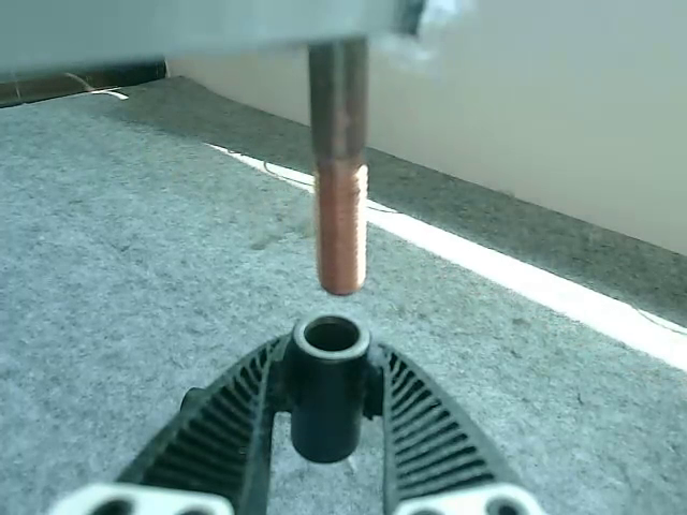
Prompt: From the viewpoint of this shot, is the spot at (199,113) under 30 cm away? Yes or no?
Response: no

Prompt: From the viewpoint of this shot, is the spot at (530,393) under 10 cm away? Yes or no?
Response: no

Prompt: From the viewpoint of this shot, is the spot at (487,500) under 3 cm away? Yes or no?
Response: no

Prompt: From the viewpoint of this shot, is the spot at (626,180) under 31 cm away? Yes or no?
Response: no

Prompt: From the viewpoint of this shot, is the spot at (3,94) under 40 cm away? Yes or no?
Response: no

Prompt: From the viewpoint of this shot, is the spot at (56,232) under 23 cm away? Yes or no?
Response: no

